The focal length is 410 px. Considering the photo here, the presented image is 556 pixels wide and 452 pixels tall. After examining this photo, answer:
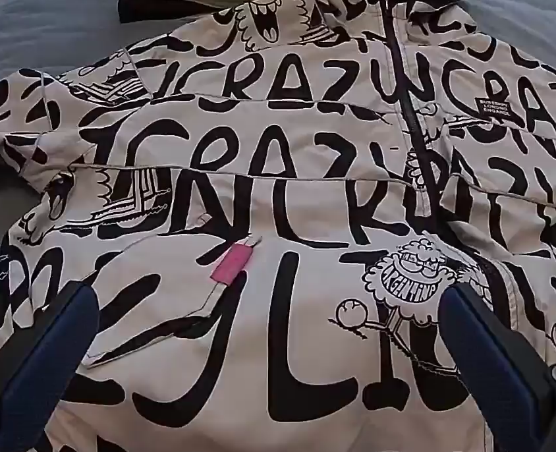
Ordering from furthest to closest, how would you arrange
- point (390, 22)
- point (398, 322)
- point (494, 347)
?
1. point (390, 22)
2. point (398, 322)
3. point (494, 347)

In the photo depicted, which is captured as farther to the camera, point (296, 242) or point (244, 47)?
point (244, 47)

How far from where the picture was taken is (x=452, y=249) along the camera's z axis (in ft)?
0.88

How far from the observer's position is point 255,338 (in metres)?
0.21

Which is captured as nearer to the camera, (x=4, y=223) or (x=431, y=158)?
(x=4, y=223)

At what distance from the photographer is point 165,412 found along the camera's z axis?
0.623ft

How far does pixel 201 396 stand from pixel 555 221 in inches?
12.67

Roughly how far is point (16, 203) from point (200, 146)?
179mm

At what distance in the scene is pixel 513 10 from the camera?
542mm

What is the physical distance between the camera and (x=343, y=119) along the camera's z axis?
38.0 cm

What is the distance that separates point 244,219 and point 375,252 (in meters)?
0.11

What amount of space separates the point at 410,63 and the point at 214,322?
1.240ft

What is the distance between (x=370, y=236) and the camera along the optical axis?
11.44 inches

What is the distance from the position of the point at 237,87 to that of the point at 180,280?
242mm

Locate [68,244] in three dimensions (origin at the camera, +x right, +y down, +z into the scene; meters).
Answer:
(-0.153, 0.017, 0.269)

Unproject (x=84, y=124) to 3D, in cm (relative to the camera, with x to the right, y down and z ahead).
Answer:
(-19.2, -9.7, 35.9)

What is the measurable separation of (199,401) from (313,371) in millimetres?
61

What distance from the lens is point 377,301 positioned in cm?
21.7

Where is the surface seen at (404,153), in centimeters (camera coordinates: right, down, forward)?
(11.9, -6.6, 36.2)

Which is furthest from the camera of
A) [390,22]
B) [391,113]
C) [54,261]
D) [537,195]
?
[390,22]

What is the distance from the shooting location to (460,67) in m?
0.44

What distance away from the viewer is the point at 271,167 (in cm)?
34.2

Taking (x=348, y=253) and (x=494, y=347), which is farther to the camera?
(x=348, y=253)
